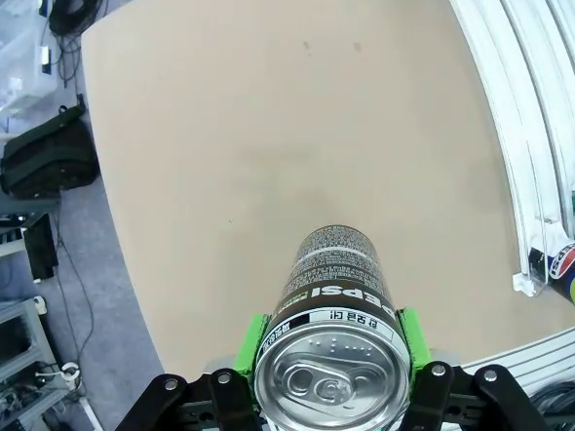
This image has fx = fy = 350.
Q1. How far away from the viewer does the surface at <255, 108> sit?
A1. 39.5 centimetres

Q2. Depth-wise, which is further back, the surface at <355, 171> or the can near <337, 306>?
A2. the surface at <355, 171>

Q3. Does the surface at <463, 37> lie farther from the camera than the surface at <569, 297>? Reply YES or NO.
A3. YES

